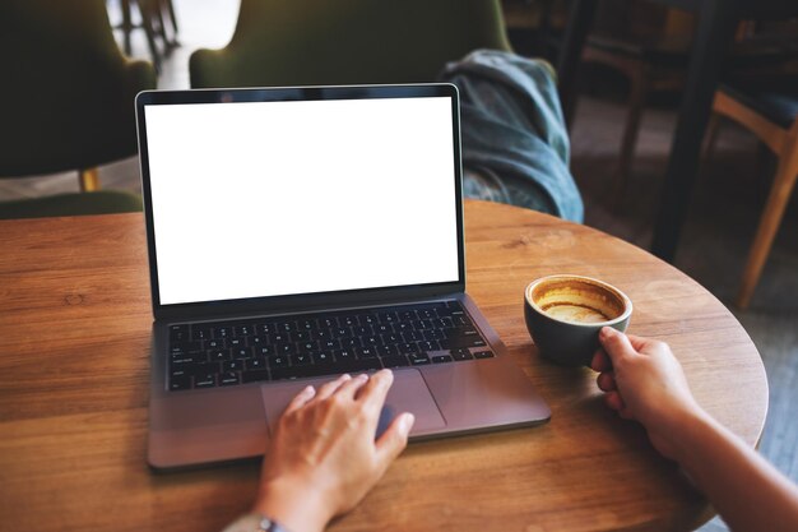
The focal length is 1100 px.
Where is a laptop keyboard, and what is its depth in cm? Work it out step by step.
Position in the image: (321, 343)
Edge pixels: (171, 359), (477, 331)
Span in pixels = √((477 - 171)² + (359 - 331)²) = 307 px
Real span ≈ 26.7 cm
Distance from the camera = focal length × real span / span in pixels = 1100 × 26.7 / 307 = 95.7 cm
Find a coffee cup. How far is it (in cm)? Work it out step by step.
Position in the image: (573, 315)
Edge pixels: (527, 324), (631, 305)
Span in pixels = √((631 - 527)² + (324 - 305)²) = 106 px
Real span ≈ 9.4 cm
Distance from the camera = focal length × real span / span in pixels = 1100 × 9.4 / 106 = 97.5 cm
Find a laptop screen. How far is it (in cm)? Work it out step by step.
Position in the image: (301, 195)
Edge pixels: (151, 206), (457, 190)
Span in pixels = √((457 - 151)² + (206 - 190)²) = 306 px
Real span ≈ 28.0 cm
Distance from the camera = focal length × real span / span in pixels = 1100 × 28.0 / 306 = 100.7 cm
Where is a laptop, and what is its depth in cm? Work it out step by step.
Position in the image: (311, 264)
Edge pixels: (151, 92), (464, 433)
Span in pixels = √((464 - 151)² + (433 - 92)²) = 463 px
Real span ≈ 41.5 cm
Distance from the camera = focal length × real span / span in pixels = 1100 × 41.5 / 463 = 98.6 cm
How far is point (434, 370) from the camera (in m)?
0.928
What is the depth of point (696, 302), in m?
1.063
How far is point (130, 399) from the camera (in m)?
0.895
